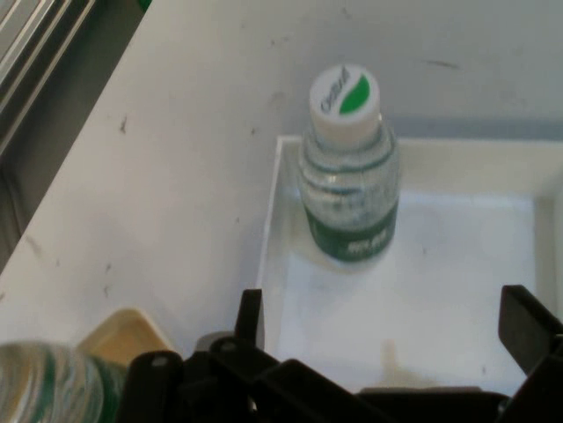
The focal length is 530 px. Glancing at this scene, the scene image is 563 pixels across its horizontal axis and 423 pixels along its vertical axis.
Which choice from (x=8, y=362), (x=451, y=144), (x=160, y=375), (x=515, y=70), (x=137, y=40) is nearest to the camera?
(x=160, y=375)

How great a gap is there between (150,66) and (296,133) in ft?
0.547

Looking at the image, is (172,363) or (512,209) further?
(512,209)

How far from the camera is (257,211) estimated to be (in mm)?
436

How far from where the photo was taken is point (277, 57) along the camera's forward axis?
1.615 feet

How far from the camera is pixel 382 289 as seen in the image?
0.391 metres

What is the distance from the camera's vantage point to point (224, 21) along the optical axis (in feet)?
1.707

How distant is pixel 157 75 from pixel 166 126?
59mm

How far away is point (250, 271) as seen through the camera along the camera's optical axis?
1.370ft

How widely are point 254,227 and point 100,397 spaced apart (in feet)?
0.591

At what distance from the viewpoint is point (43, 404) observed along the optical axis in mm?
256

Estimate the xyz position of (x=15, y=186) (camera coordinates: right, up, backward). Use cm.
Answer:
(-36.4, 3.4, -73.4)

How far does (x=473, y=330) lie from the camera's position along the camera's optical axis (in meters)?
0.369

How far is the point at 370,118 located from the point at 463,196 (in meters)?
0.192

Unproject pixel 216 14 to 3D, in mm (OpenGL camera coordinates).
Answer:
(-64, 193, -525)

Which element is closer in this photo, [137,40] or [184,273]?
[184,273]

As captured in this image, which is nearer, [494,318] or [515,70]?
[494,318]

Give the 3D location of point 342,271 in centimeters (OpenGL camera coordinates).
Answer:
(4.6, -4.6, -40.2)

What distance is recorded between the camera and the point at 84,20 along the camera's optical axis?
0.649 metres

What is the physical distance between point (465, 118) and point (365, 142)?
8.12 inches

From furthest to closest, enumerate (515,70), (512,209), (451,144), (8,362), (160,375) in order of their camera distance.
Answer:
(515,70) > (512,209) > (451,144) > (8,362) > (160,375)

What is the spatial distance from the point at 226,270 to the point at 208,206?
2.32 inches

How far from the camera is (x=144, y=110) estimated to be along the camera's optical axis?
0.496 m
